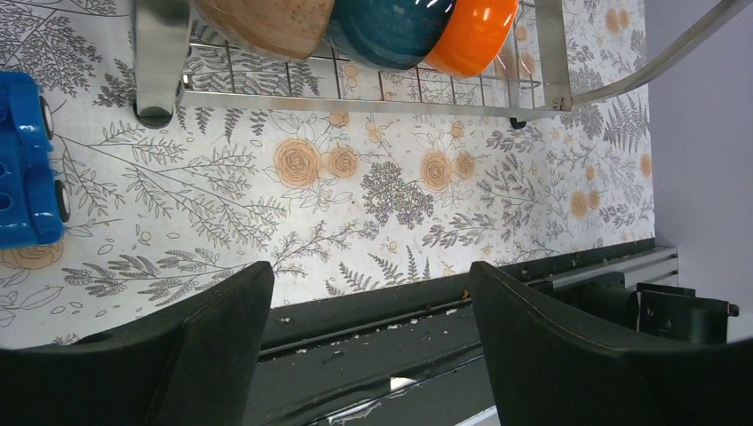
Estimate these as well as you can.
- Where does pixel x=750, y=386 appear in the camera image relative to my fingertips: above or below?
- In the camera image, pixel x=750, y=386 is below the fingertips.
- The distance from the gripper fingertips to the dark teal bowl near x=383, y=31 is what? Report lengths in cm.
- Distance is 14.5 centimetres.
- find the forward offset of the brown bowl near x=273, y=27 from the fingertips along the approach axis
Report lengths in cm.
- The brown bowl near x=273, y=27: 10.6 centimetres.
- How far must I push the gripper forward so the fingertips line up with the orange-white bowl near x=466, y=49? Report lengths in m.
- It's 0.173 metres.
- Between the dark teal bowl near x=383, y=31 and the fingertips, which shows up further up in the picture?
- The dark teal bowl near x=383, y=31 is further up in the picture.
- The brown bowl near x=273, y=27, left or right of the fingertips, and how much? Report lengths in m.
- 0.049 metres to the left.
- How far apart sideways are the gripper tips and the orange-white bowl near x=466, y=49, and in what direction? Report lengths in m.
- Approximately 0.062 metres to the right.
